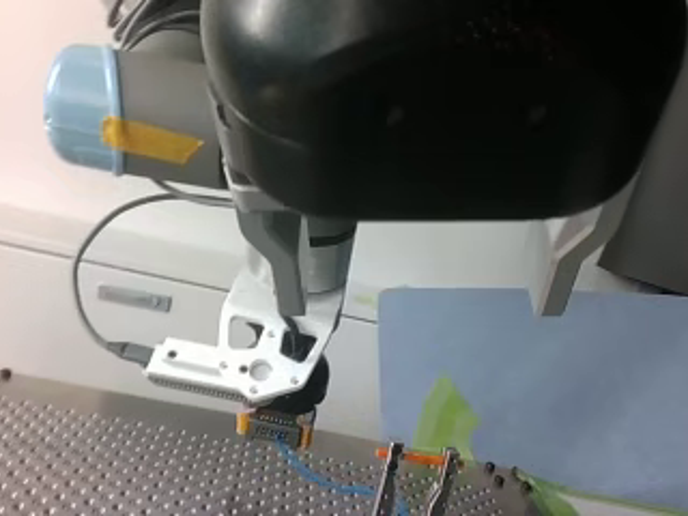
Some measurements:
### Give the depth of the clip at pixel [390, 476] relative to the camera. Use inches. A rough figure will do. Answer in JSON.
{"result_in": 11}

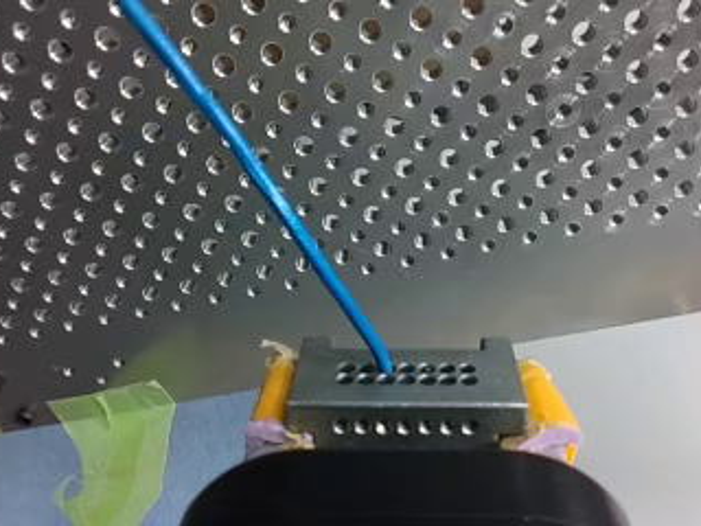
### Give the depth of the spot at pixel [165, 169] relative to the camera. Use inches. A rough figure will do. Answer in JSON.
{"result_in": 12}

